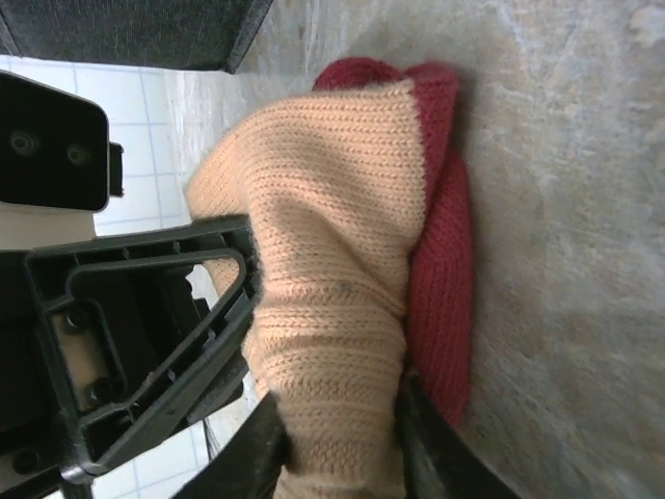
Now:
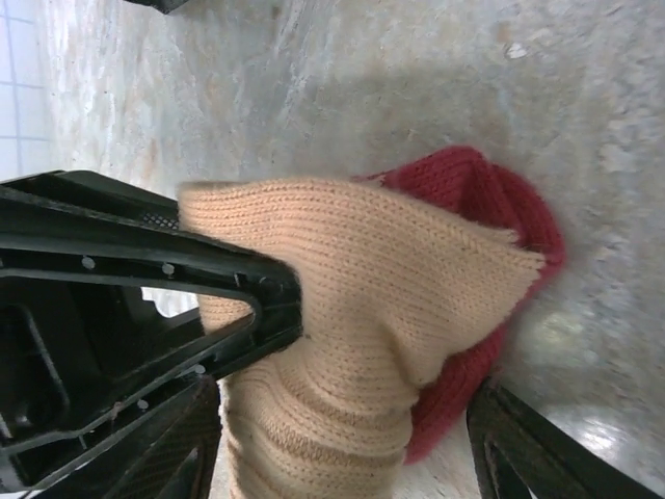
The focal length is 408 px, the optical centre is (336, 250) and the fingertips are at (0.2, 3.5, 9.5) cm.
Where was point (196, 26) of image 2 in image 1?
[252, 75]
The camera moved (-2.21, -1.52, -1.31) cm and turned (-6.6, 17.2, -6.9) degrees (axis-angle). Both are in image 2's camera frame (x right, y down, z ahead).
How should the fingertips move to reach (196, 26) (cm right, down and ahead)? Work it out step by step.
In image 1: (252, 75)
Lens distortion: small
With the camera's turn undone = (252, 75) rotated by (6.6, -17.2, 6.9) degrees = (131, -27)
Disparity in x = 131 - 196 = -65 px
Pixels from centre = 131 - 336 = -205 px
Depth = (focal length * move right - pixels from centre * move ahead) / disparity = (408 * (-2.21) - (-205) * (-1.31)) / (-65) = (-901.68 - 268.55) / (-65) = -1170.23 / (-65) = 18.0 cm
Right of the camera = (x - centre x) * depth / focal length = (196 - 336) * 18.0 / 408 = -6.2 cm
Down from the camera = (y - centre y) * depth / focal length = (26 - 250) * 18.0 / 408 = -9.9 cm
From the fingertips = (right, down, depth) - fingertips = (-6.2, -9.9, 18.0) - (0.2, 3.5, 9.5) = (-6.4, -13.4, 8.5) cm
Between the fingers? no
